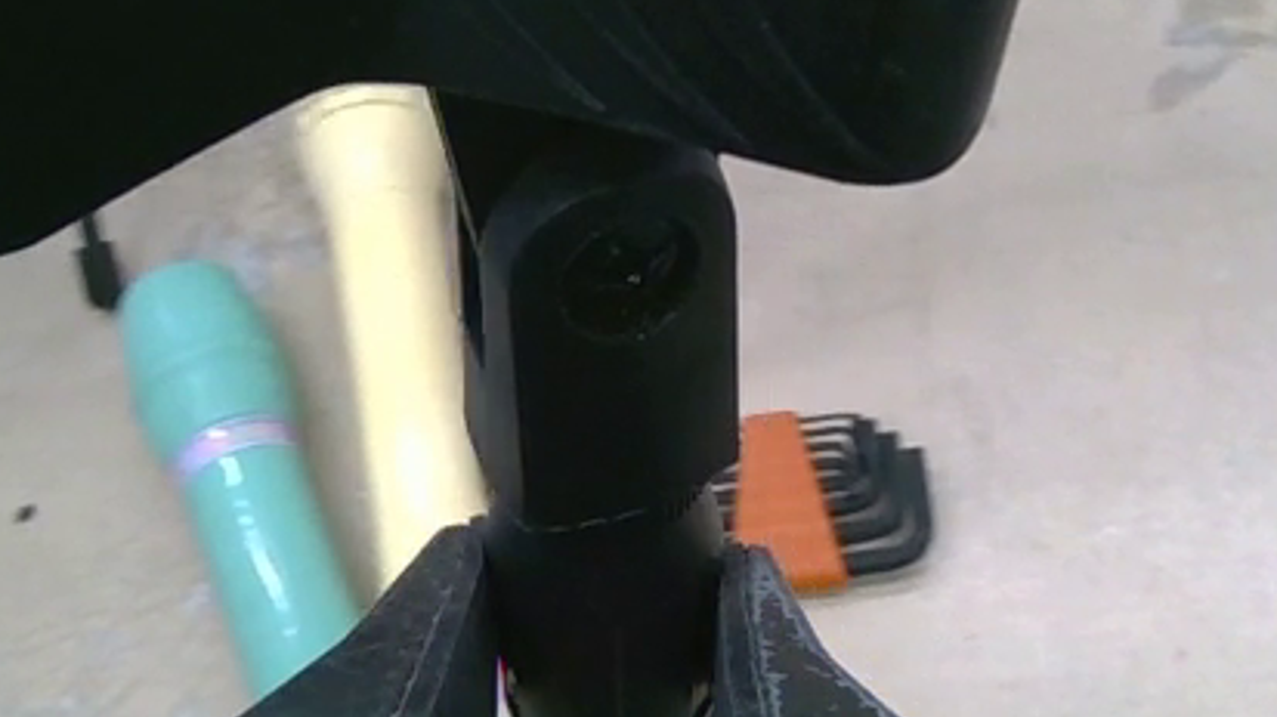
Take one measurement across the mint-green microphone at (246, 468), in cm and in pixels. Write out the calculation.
Actual size: about 3.2 cm
Edge pixels: (183, 490), (297, 452)
Apparent size = sqrt((297 - 183)^2 + (490 - 452)^2) = 120 px
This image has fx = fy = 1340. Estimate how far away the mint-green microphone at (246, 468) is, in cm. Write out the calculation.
Depth = focal length * actual size / apparent size = 1340 * 3.2 / 120 = 35.7 cm
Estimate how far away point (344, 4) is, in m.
0.084
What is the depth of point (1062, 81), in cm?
44.9
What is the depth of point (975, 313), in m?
0.408
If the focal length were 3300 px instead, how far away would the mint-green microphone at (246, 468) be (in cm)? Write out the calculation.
Depth = focal length * actual size / apparent size = 3300 * 3.2 / 120 = 88.0 cm
